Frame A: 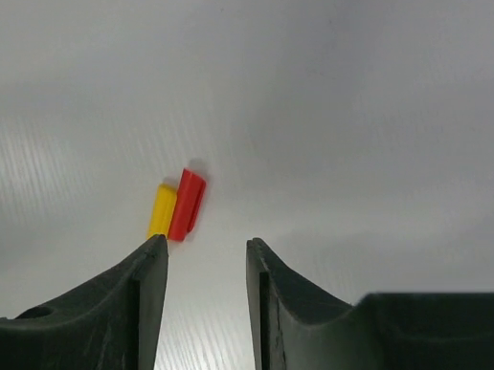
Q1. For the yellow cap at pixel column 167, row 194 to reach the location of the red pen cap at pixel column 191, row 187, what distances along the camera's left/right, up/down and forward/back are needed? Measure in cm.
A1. Right 1.4 centimetres, then up 0.4 centimetres, then back 0.1 centimetres.

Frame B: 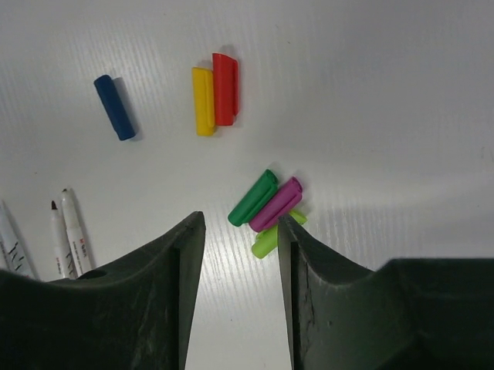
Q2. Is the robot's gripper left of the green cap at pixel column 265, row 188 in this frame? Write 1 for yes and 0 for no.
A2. 1

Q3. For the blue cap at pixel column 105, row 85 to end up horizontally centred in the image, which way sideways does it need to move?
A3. Right.

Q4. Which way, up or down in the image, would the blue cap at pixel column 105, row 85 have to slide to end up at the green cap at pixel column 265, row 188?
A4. Down.

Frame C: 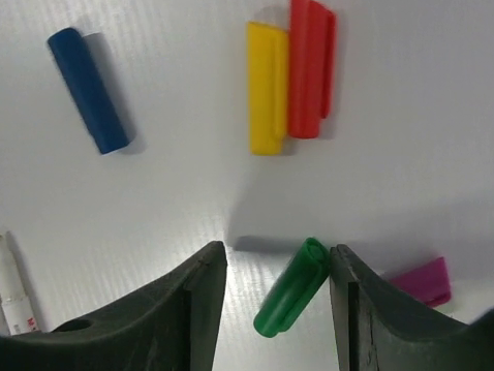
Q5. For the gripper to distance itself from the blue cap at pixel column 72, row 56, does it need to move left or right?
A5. Right.

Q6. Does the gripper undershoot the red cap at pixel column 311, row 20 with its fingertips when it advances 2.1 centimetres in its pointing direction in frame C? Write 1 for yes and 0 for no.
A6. 1

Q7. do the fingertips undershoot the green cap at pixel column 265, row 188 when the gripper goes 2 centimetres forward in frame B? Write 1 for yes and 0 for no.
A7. 1

